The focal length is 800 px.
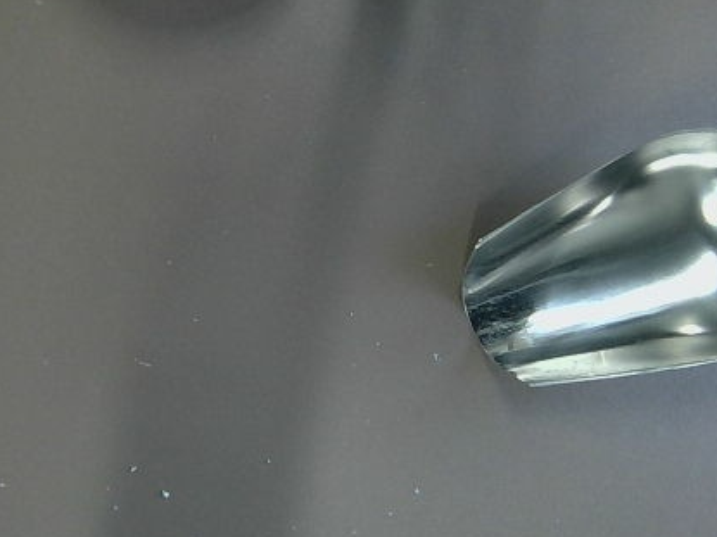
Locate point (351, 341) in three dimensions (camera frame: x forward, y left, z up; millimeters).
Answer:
(377, 3, -34)

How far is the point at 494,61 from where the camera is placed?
382 millimetres

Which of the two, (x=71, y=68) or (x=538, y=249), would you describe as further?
(x=71, y=68)

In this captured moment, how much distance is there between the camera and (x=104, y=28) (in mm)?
385

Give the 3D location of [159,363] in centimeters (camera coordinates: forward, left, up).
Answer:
(37.7, 9.5, -4.5)

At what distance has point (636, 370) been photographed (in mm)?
352

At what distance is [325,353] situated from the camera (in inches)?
14.82

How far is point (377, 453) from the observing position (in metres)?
0.374

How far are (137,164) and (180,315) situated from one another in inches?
2.99

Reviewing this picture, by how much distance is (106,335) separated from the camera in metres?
0.378

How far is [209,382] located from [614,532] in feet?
0.648

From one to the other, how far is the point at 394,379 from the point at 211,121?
151mm

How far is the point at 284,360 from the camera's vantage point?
1.235 ft

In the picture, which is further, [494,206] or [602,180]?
[494,206]

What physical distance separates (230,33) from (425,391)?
0.195 metres

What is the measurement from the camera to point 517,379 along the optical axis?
1.228 feet

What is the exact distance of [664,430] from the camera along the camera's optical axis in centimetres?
37.3

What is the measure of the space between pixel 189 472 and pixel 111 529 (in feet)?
0.150

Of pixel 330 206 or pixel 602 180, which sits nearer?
pixel 602 180

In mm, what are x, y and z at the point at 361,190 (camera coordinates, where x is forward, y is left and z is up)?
(380, -2, 37)

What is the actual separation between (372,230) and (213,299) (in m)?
0.082
